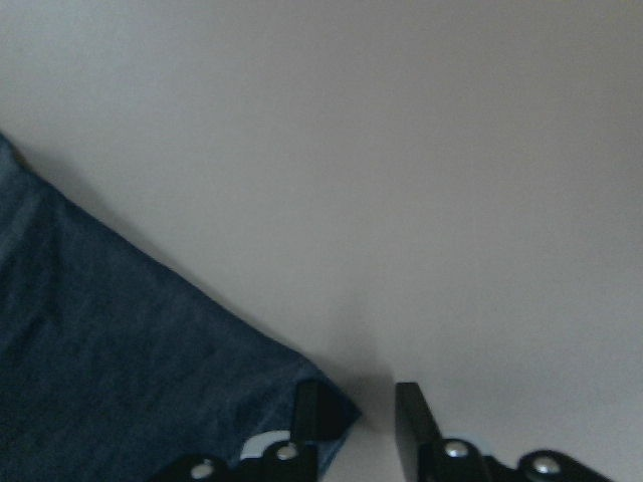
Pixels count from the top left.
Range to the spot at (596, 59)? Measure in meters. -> The camera is 0.179m from the spot at (596, 59).
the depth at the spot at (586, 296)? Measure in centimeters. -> 15.2cm, roughly.
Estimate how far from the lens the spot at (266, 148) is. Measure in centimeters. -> 17.4cm.
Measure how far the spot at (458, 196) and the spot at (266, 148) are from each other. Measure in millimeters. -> They're about 72mm apart.
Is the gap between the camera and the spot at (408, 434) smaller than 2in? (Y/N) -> N
